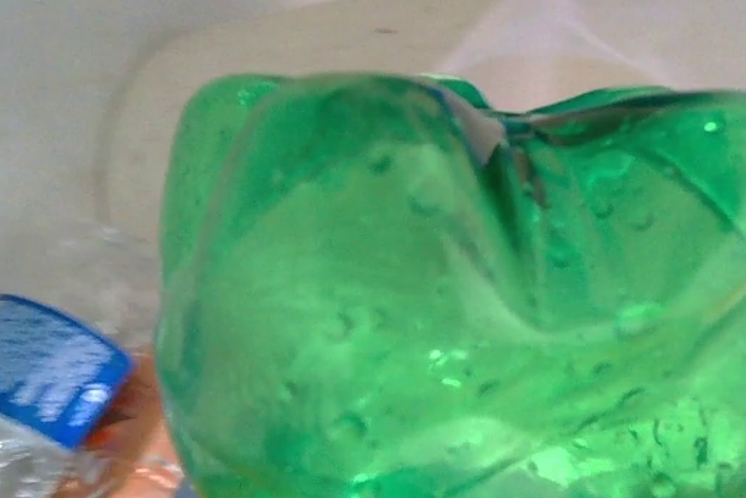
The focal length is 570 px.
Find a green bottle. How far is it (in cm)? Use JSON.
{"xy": [490, 360], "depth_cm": 5.8}
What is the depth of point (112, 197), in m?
0.276
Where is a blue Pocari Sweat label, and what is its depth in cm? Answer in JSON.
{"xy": [59, 372], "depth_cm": 21.1}
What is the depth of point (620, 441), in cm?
6.0
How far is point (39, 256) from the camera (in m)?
0.252
